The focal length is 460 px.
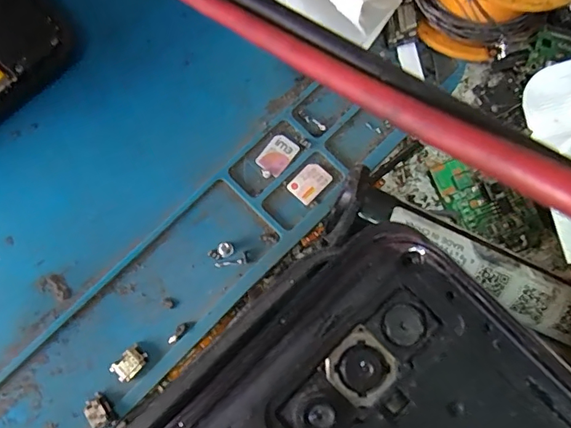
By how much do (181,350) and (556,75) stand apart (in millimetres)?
126

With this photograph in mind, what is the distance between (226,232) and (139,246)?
2.6cm

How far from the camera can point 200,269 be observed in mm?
135

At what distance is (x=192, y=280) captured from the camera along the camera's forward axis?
0.440 feet

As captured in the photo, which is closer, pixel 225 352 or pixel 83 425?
pixel 225 352

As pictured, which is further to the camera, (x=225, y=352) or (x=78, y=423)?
(x=78, y=423)

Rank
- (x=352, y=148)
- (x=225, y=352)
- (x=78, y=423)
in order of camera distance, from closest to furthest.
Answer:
1. (x=225, y=352)
2. (x=78, y=423)
3. (x=352, y=148)

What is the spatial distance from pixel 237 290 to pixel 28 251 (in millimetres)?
64

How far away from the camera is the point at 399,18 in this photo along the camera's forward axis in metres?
0.152

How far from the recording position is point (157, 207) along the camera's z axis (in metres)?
0.137

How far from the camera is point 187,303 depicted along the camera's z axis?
0.433ft

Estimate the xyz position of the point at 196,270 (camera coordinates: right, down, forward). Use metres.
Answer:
(-0.027, 0.017, 0.135)

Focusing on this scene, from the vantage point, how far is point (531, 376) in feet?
0.217

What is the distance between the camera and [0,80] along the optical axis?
0.430ft

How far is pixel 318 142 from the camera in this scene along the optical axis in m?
0.145

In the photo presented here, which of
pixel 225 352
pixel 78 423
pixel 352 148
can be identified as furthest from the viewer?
pixel 352 148

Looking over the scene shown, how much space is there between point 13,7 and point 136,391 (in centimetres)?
12.4

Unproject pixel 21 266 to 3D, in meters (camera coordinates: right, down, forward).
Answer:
(-0.079, 0.016, 0.130)

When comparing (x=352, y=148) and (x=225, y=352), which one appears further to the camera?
(x=352, y=148)

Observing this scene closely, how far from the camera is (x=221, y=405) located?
6.6 centimetres

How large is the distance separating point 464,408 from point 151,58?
0.435 ft

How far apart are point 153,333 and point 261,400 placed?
0.075 metres

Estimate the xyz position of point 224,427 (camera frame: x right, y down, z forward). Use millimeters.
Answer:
(-9, 31, 64)
